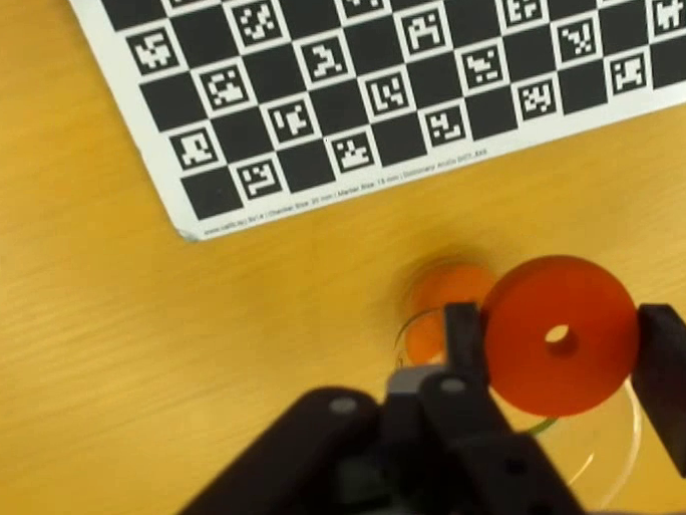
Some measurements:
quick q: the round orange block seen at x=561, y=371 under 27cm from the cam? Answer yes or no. yes
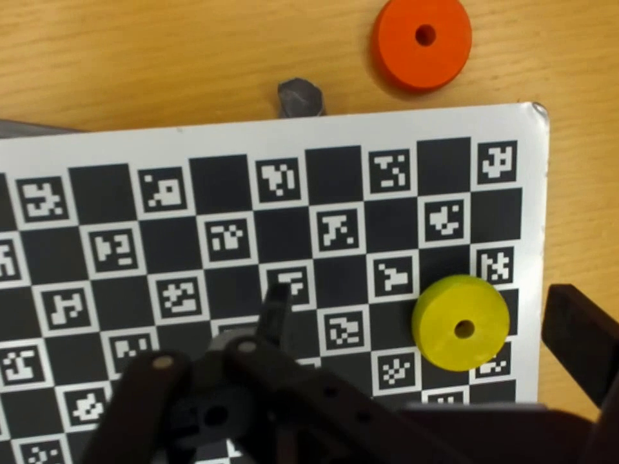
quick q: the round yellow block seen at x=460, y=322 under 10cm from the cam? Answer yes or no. no
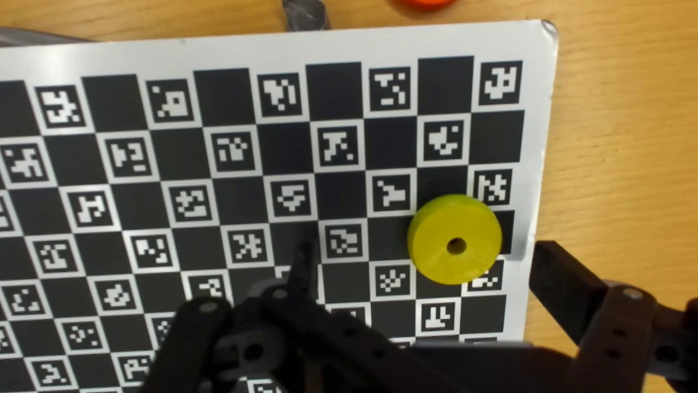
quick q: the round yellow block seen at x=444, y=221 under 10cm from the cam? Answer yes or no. no
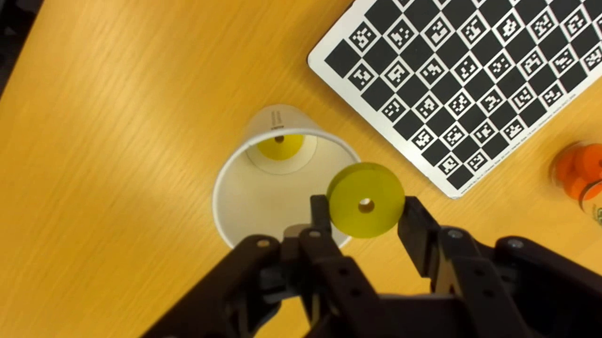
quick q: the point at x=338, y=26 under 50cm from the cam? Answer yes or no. yes
